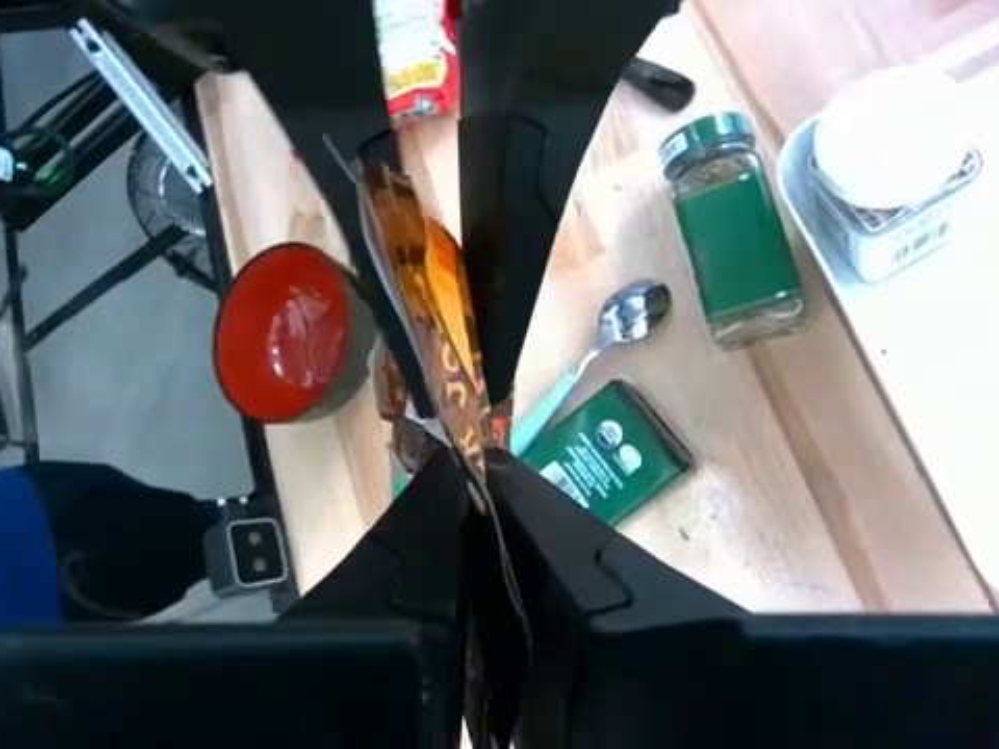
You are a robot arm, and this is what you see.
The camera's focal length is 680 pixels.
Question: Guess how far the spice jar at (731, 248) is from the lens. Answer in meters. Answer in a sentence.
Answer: Along the camera's viewing axis, the spice jar at (731, 248) is 0.309 meters out.

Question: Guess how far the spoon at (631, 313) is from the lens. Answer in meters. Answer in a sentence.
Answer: Along the camera's viewing axis, the spoon at (631, 313) is 0.362 meters out.

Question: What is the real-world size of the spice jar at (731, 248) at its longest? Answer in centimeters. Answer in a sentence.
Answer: The longest side of the spice jar at (731, 248) is approximately 11.1 centimeters.

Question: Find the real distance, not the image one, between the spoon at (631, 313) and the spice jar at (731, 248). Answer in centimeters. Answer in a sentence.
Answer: The distance of the spoon at (631, 313) from the spice jar at (731, 248) is about 6.6 centimeters.

